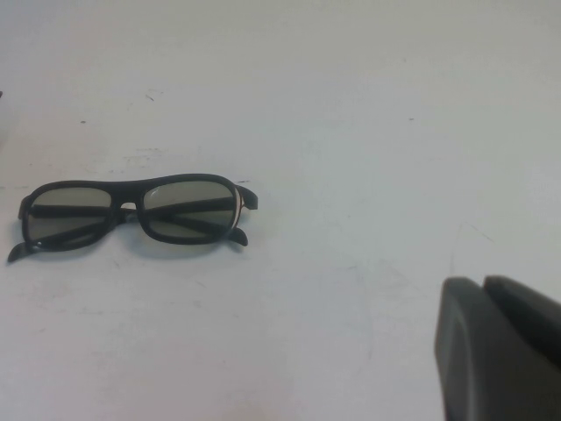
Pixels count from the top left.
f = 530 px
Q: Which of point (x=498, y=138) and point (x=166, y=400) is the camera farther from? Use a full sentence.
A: Between point (x=498, y=138) and point (x=166, y=400), the greater distance from the camera belongs to point (x=498, y=138).
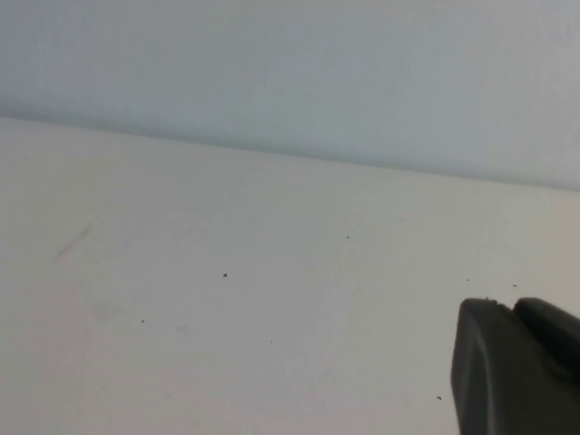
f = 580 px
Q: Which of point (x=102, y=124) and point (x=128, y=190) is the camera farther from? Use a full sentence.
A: Between point (x=102, y=124) and point (x=128, y=190), the greater distance from the camera belongs to point (x=102, y=124).
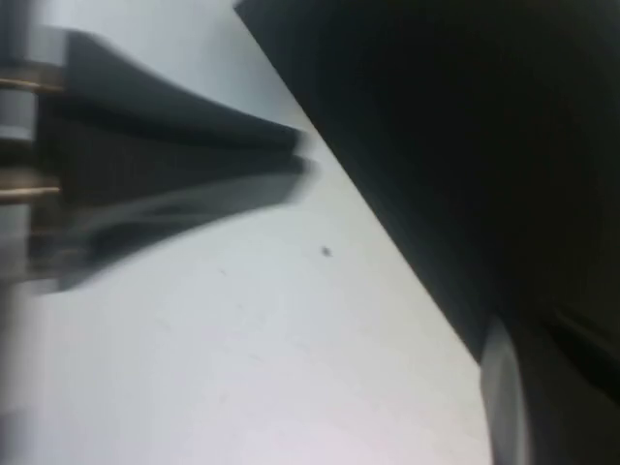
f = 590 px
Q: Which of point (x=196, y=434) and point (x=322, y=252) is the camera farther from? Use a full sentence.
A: Between point (x=196, y=434) and point (x=322, y=252), the greater distance from the camera belongs to point (x=196, y=434).
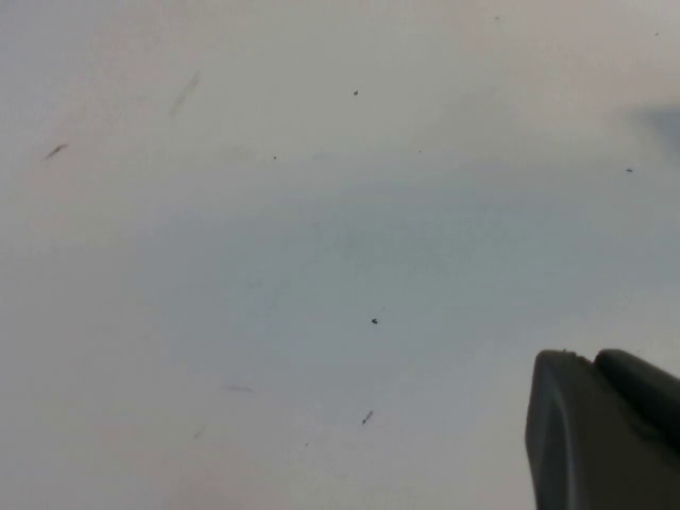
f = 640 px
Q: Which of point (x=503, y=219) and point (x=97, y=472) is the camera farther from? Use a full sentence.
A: Between point (x=503, y=219) and point (x=97, y=472), the greater distance from the camera belongs to point (x=503, y=219).
